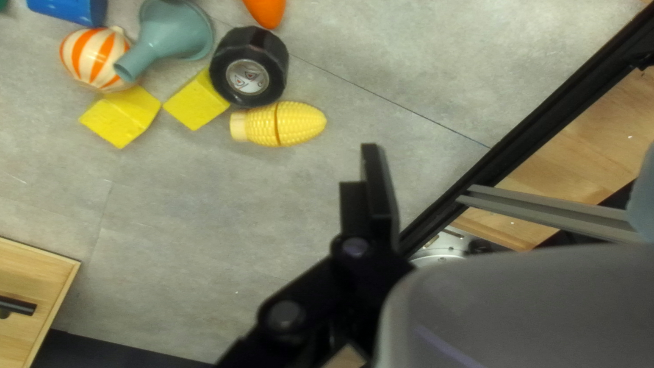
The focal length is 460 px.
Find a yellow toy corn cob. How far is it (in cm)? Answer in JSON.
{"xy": [284, 123], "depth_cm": 36.7}
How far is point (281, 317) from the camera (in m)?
0.094
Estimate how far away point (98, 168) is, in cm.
46.0
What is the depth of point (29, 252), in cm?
55.1
